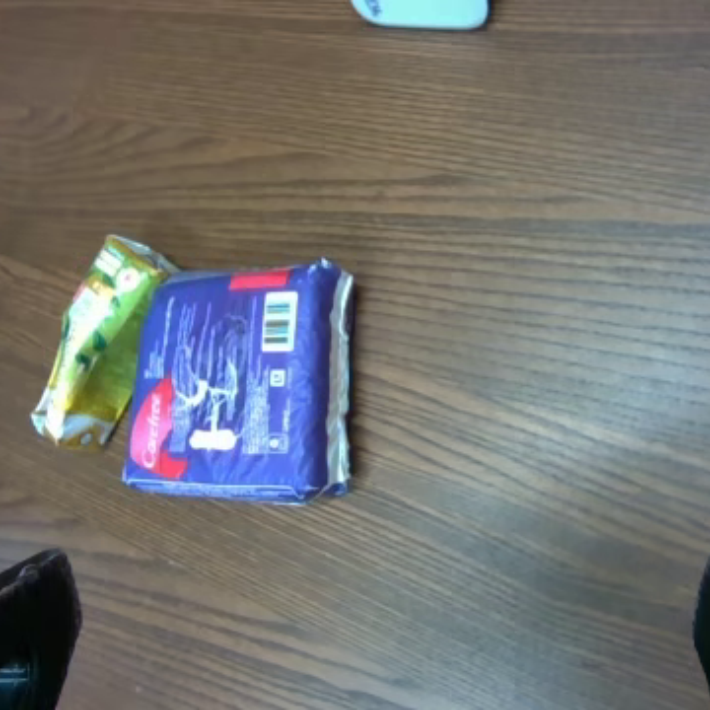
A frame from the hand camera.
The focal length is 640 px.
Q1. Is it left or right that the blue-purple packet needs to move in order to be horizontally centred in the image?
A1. right

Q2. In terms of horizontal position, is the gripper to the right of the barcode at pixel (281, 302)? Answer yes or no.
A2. yes

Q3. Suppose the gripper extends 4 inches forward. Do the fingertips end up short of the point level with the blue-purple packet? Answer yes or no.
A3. yes

